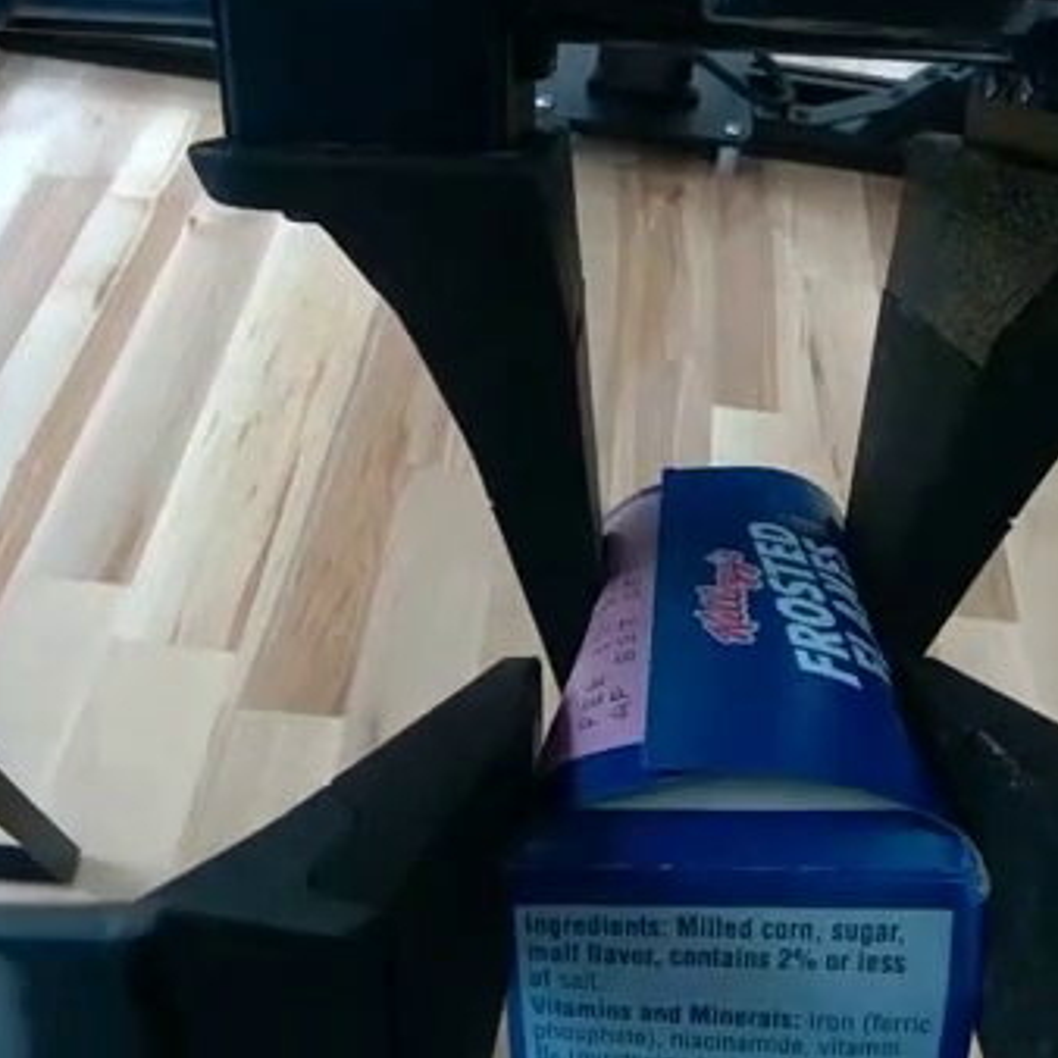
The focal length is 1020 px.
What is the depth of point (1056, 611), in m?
0.434
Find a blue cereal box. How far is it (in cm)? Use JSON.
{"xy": [746, 881], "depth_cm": 8.2}
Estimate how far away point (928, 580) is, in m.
0.116
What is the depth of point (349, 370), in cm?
46.1
